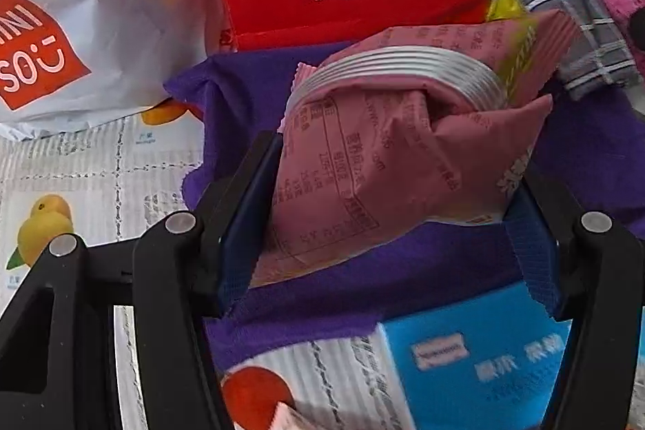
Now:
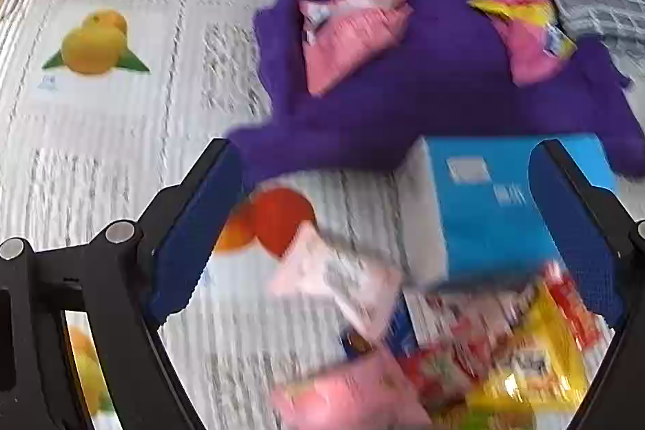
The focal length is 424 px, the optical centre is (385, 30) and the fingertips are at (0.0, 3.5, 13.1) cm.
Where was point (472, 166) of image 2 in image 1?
[444, 344]
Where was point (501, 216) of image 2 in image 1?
[486, 395]
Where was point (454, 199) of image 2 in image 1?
[424, 389]
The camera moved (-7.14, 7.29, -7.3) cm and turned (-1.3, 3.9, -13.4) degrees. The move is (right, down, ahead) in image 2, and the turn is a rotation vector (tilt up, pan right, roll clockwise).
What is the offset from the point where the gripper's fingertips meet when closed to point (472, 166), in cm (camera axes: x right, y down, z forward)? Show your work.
Same point in image 1: (444, 344)
Lens distortion: too large to triangulate
Estimated depth ≈ 24.2 cm
Right of the camera ≈ 5.2 cm
Down from the camera ≈ 8.2 cm
From the fingertips = (right, down, depth) − fingertips = (5.2, 8.2, 24.2) − (0.0, 3.5, 13.1) = (5.2, 4.7, 11.1) cm
Between the fingers? no
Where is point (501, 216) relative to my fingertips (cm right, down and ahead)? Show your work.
Same point in image 1: (486, 395)
Lens distortion: too large to triangulate
Estimated depth ≈ 22.5 cm
Right of the camera ≈ 6.8 cm
Down from the camera ≈ 10.9 cm
From the fingertips = (right, down, depth) − fingertips = (6.8, 10.9, 22.5) − (0.0, 3.5, 13.1) = (6.8, 7.4, 9.4) cm
Between the fingers? no
